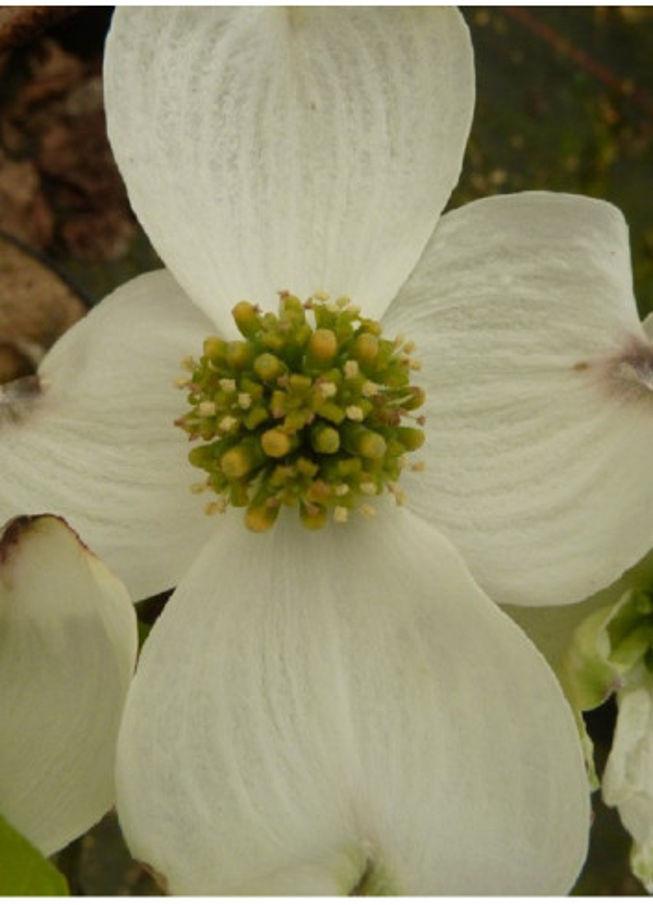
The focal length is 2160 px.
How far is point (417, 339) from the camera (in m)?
0.132
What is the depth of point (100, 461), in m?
0.131
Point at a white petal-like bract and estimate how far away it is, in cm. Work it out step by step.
Position in the image: (348, 724)
Edges: (137, 680), (585, 780)
Apparent size = sqrt((585 - 137)**2 + (780 - 680)**2) = 459 px
True size ~ 2.7 cm
Depth = focal length * true size / apparent size = 2160 * 2.7 / 459 = 12.7 cm
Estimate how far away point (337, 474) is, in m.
0.129
